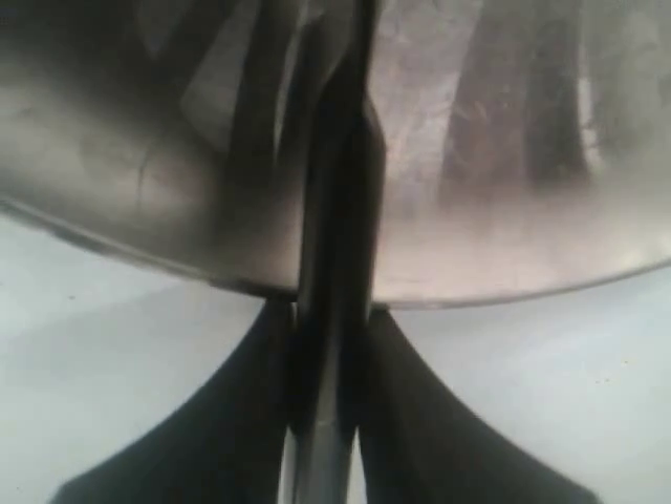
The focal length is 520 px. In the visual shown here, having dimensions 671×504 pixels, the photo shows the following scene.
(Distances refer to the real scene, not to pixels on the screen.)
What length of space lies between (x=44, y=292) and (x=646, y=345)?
0.19 metres

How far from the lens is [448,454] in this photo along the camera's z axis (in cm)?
6.6

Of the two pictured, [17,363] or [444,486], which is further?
[17,363]

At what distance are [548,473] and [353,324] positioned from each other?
1.97 inches

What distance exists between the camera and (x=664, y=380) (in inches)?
8.29

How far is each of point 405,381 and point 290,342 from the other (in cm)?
2.6

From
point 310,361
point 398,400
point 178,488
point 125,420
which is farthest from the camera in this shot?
point 125,420

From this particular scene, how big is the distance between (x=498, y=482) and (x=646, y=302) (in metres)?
0.14

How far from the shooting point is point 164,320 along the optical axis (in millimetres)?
124

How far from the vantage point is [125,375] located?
136 mm

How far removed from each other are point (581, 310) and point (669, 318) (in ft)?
0.14

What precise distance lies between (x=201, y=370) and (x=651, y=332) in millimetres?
153

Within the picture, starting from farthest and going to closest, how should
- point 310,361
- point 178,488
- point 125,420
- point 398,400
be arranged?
1. point 125,420
2. point 310,361
3. point 398,400
4. point 178,488

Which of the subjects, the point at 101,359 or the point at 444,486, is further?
the point at 101,359

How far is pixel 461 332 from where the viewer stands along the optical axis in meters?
0.15

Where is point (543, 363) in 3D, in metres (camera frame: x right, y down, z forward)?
(0.071, 0.046, 0.177)

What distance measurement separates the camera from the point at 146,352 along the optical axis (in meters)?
0.13

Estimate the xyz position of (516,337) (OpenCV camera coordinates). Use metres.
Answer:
(0.057, 0.034, 0.163)

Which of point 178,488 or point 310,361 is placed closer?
point 178,488

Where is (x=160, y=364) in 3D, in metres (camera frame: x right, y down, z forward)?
(-0.045, 0.035, 0.135)

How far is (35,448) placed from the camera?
0.481 feet

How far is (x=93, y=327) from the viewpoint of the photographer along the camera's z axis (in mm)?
121

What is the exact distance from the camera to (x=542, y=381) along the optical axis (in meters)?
0.18
